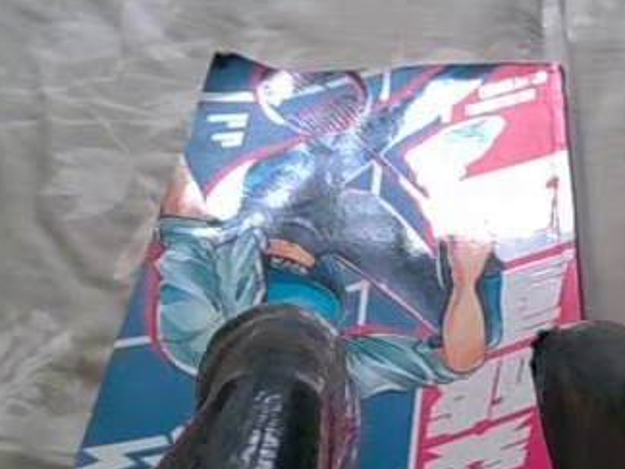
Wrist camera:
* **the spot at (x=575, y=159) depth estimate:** 30.1 cm
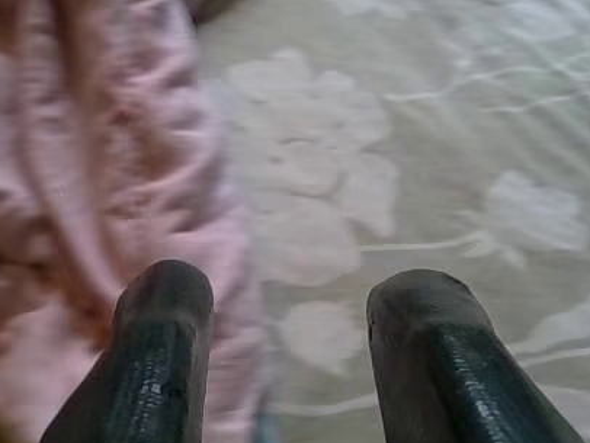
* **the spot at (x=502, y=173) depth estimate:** 25.9 cm
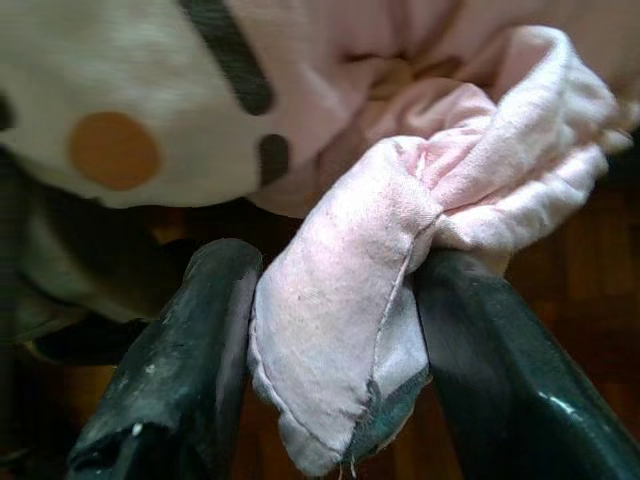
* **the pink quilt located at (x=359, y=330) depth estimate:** 7.5 cm
